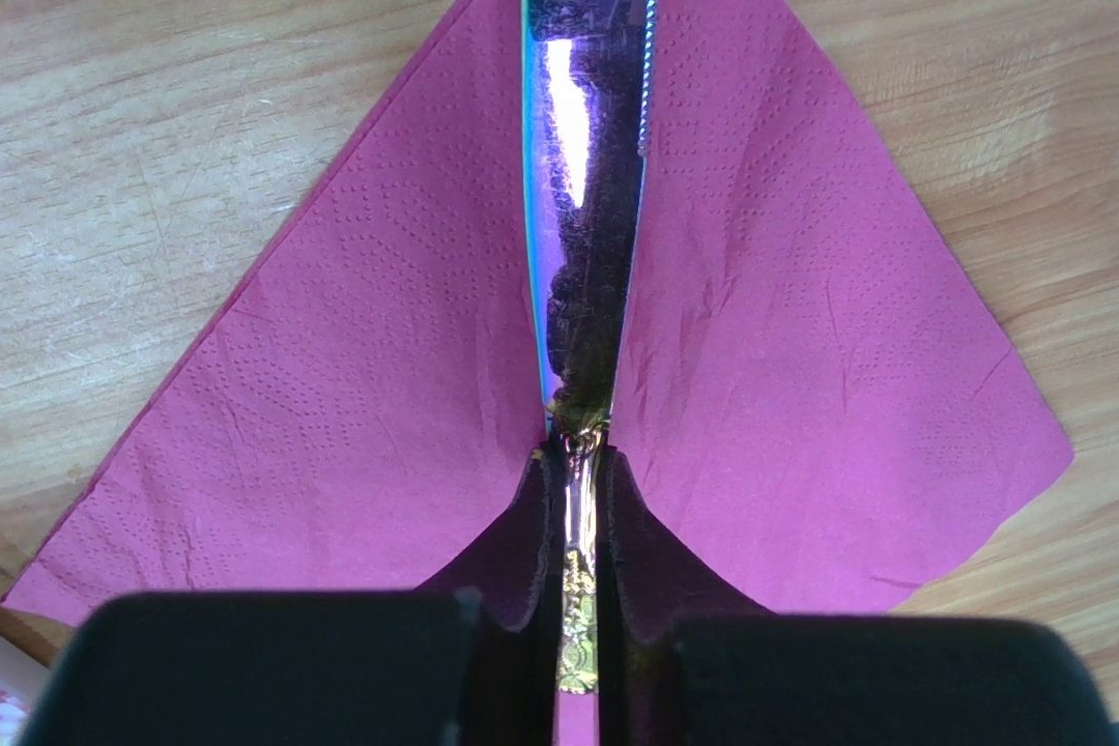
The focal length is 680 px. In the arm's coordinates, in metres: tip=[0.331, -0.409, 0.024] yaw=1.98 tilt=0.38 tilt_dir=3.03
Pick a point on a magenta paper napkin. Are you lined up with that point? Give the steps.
Magenta paper napkin: pixel (303, 436)
Where the gripper would land: (575, 438)
Error right in the image ~ -0.059 m
Error up in the image ~ 0.008 m
Image right, in the arm's axes = (cos(yaw), sin(yaw)) = (cos(1.98), sin(1.98)) = (-0.398, 0.917)
Image up, in the arm's axes = (-sin(yaw), cos(yaw)) = (-0.917, -0.398)
Move = error right * image right + error up * image up = -0.059 * (-0.398, 0.917) + 0.008 * (-0.917, -0.398) = (0.016, -0.057) m
Target = tip + move = (0.331, -0.409) + (0.016, -0.057) = (0.347, -0.466) m
Length of the move = sqrt(0.016**2 + (-0.057)**2) = 0.059 m
Lined up (within 0.02 m)? 0.059 >= 0.02, so no
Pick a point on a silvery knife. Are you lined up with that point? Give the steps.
Silvery knife: pixel (584, 234)
Where the gripper would land: (575, 438)
Error right in the image ~ 0.000 m
Error up in the image ~ 0.055 m
Image right, in the arm's axes = (cos(yaw), sin(yaw)) = (cos(1.98), sin(1.98)) = (-0.398, 0.917)
Image up, in the arm's axes = (-sin(yaw), cos(yaw)) = (-0.917, -0.398)
Move = error right * image right + error up * image up = 0.000 * (-0.398, 0.917) + 0.055 * (-0.917, -0.398) = (-0.050, -0.022) m
Target = tip + move = (0.331, -0.409) + (-0.050, -0.022) = (0.281, -0.431) m
Length of the move = sqrt((-0.050)**2 + (-0.022)**2) = 0.055 m
Lined up (within 0.02 m)? 0.055 >= 0.02, so no
